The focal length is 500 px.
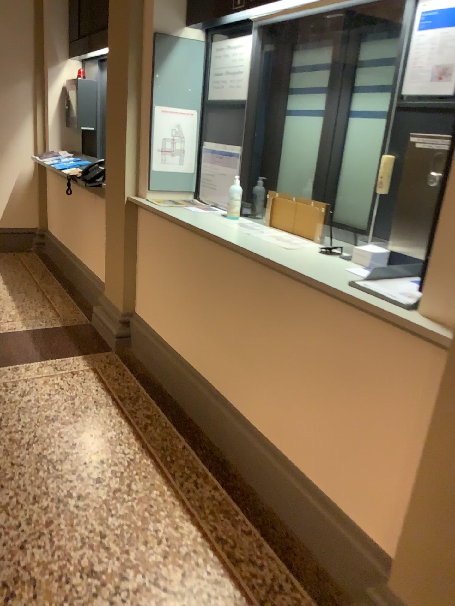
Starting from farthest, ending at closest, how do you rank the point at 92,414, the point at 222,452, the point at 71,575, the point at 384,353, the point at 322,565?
the point at 92,414, the point at 222,452, the point at 322,565, the point at 71,575, the point at 384,353

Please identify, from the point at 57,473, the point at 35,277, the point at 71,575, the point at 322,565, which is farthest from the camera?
the point at 35,277

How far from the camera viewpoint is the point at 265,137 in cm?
270

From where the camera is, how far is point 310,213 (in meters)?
2.25

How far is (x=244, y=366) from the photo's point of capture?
2184 mm

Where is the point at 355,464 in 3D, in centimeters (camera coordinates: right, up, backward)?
(42, -55, -164)

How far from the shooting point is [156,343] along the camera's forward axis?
2969 mm

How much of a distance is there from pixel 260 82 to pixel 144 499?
210 cm

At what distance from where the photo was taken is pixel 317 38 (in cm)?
231

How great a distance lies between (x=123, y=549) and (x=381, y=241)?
4.77ft

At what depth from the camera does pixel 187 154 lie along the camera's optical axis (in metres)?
2.99

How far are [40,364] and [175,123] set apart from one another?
5.40 feet

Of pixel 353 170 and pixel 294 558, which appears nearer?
pixel 294 558

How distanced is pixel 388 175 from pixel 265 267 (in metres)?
0.56

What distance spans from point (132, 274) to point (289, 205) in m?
1.29

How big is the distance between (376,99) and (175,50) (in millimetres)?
1273

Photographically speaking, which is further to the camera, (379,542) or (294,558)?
(294,558)

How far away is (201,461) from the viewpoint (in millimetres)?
2256

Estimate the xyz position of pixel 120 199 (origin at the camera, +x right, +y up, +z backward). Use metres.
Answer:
(-0.65, 0.60, -3.10)

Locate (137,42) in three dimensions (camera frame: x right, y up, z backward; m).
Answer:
(-0.51, 1.46, -2.88)

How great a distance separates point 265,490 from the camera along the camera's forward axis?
201cm

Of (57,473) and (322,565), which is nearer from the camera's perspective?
(322,565)

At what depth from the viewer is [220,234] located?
223cm
